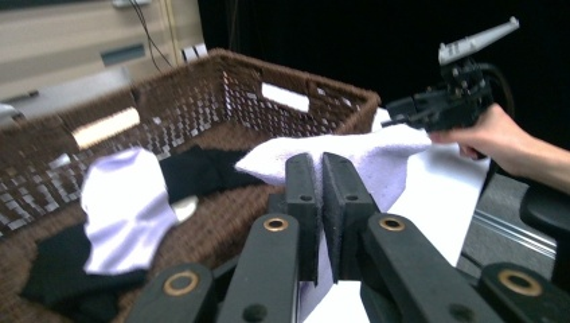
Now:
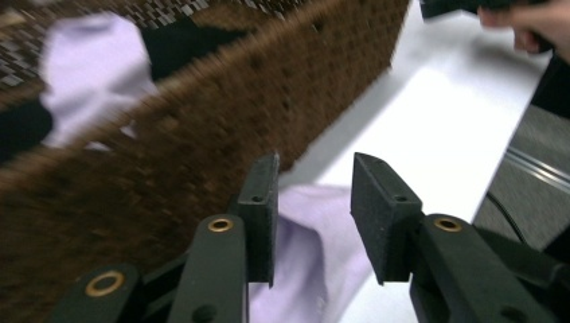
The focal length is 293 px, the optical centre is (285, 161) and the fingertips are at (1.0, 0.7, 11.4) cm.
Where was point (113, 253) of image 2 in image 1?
out of view
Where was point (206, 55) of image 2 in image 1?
[212, 177]
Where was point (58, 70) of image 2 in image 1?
[93, 200]
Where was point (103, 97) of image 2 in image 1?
[131, 223]
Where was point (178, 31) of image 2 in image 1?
[187, 156]
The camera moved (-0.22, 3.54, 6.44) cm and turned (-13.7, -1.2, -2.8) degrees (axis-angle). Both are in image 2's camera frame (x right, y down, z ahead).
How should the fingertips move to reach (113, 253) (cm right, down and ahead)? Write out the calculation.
Same point in image 1: out of view, so can't triangulate
Depth by eye ≈ 13.1 cm
Right of the camera = (x − centre x) × depth ÷ focal length = (113 − 285) × 13.1 ÷ 293 = -7.7 cm
Down from the camera = (y − centre y) × depth ÷ focal length = (253 − 161) × 13.1 ÷ 293 = 4.1 cm
Offset = (right, down, depth) − fingertips = (-7.7, 4.1, 13.1) − (1.0, 0.7, 11.4) = (-8.7, 3.4, 1.7) cm
Between the fingers? no
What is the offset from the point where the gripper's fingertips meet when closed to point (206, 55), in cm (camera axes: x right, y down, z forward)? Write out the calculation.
Same point in image 1: (212, 177)
Lens distortion: small
Corrected for the turn = (212, 177) rotated by (13.7, 1.2, 2.8) degrees = (218, 103)
Shift in y = 103 − 55 = 48 px
Pixels from centre = 103 − 161 = -58 px
Depth = (focal length × move down − pixels from centre × move ahead) ÷ shift = (293 × 3.54 − (-58) × 6.44) ÷ 48 = (1037.22 − (-373.52)) ÷ 48 = 1410.74 ÷ 48 = 29.4 cm
Right of the camera = (x − centre x) × depth ÷ focal length = (206 − 285) × 29.4 ÷ 293 = -7.9 cm
Down from the camera = (y − centre y) × depth ÷ focal length = (55 − 161) × 29.4 ÷ 293 = -10.6 cm
Offset = (right, down, depth) − fingertips = (-7.9, -10.6, 29.4) − (1.0, 0.7, 11.4) = (-8.9, -11.3, 18.0) cm
Between the fingers? no
